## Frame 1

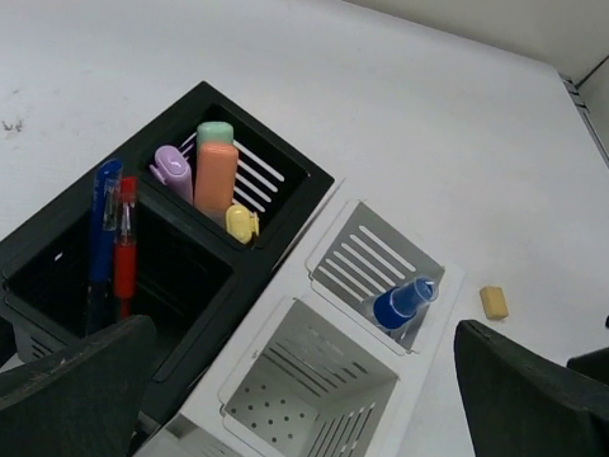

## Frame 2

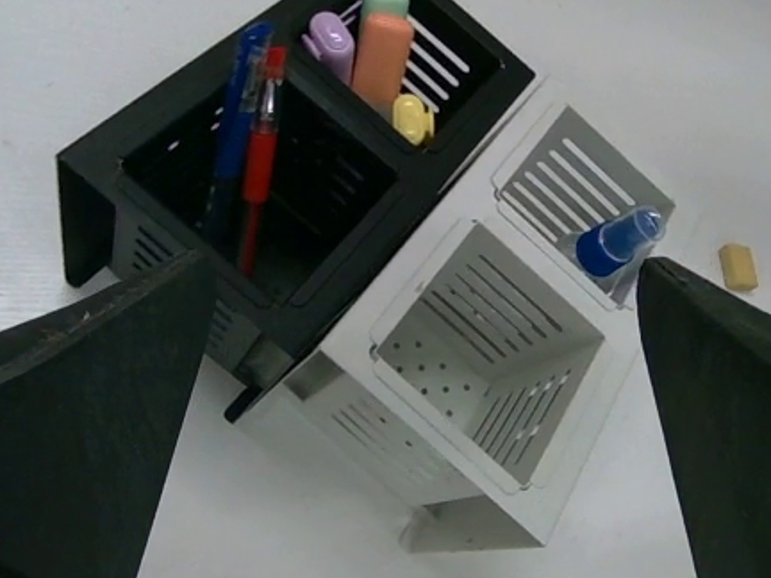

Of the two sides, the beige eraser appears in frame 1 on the right.
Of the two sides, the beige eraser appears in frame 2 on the right.
